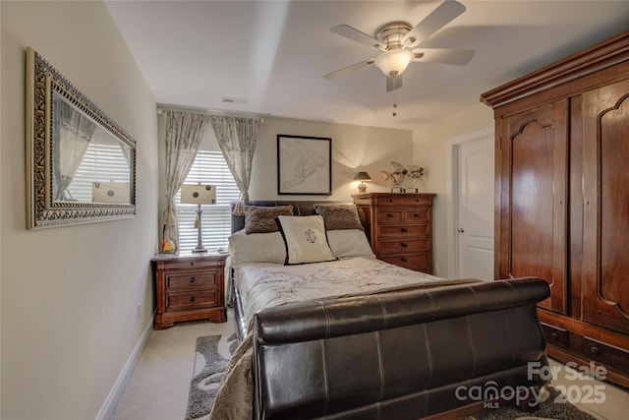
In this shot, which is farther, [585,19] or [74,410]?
[585,19]

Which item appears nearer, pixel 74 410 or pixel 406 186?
pixel 74 410

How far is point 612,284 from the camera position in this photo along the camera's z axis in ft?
6.62

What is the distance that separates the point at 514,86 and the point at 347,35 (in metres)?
1.71

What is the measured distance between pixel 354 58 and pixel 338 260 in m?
1.96

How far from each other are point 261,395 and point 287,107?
10.5 ft

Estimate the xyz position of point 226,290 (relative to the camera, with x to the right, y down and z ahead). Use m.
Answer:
(-1.11, 1.02, 3.77)

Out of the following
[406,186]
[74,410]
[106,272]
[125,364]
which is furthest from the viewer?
[406,186]

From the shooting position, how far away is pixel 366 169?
15.0 ft

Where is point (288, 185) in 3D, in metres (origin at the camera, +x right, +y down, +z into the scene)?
(-0.36, -0.34, 4.13)

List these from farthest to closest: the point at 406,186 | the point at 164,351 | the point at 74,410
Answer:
the point at 406,186, the point at 164,351, the point at 74,410

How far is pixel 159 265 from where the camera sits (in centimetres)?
309

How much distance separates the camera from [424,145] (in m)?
4.58

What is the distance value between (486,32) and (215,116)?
117 inches

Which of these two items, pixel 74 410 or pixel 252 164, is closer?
pixel 74 410

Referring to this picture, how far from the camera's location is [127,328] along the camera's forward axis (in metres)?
2.19

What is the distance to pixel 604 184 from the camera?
205 centimetres

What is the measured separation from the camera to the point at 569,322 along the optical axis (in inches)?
89.7

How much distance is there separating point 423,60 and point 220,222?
2.97 metres

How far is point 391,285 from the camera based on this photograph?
2055 mm

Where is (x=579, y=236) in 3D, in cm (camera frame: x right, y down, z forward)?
(194, 19, 219)

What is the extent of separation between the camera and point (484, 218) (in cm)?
366

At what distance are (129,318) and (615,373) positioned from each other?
11.3 ft
